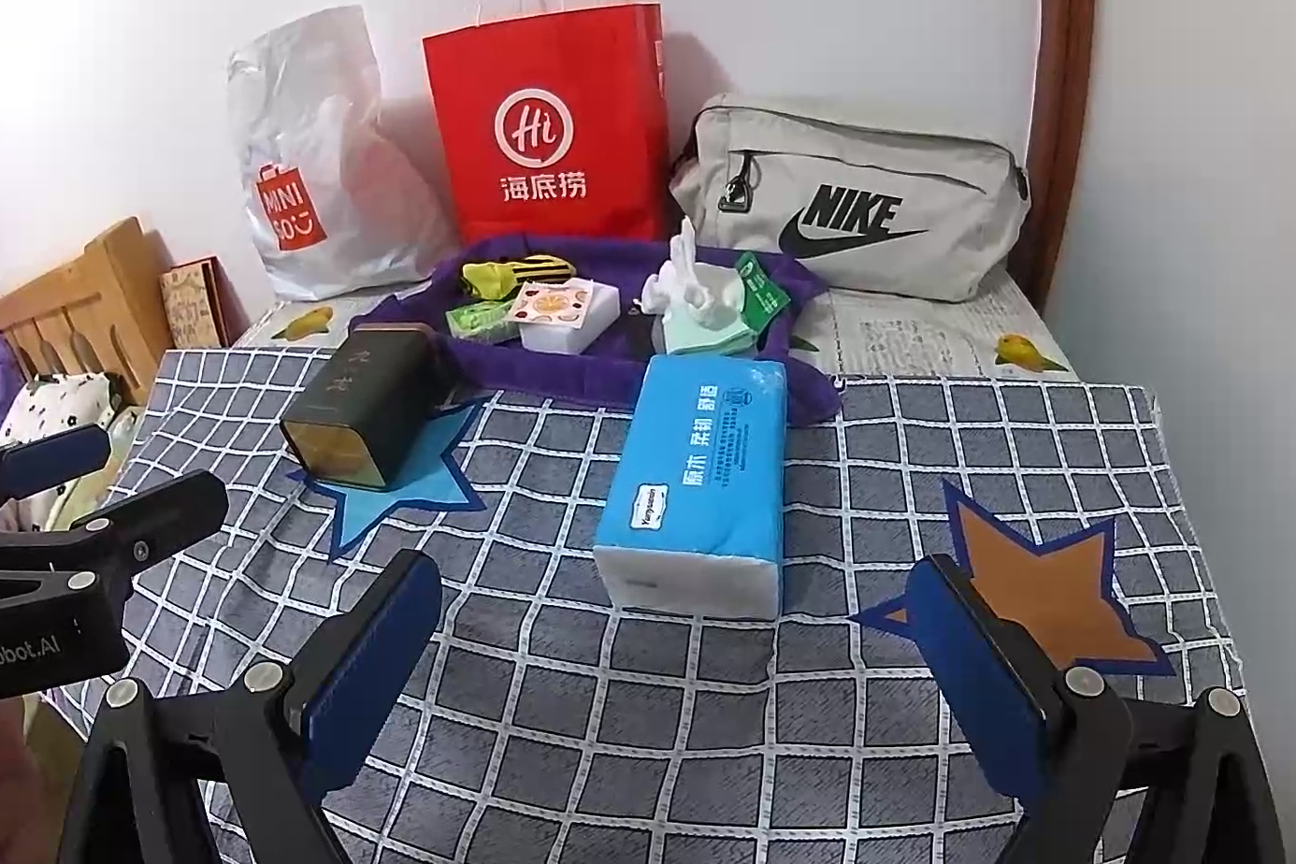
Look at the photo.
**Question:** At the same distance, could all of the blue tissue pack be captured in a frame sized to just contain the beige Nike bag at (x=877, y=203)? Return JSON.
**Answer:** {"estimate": "yes"}

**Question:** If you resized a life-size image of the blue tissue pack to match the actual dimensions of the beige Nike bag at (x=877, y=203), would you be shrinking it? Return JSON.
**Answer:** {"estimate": "no"}

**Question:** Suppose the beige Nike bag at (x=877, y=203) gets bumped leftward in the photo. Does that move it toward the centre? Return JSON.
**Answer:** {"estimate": "yes"}

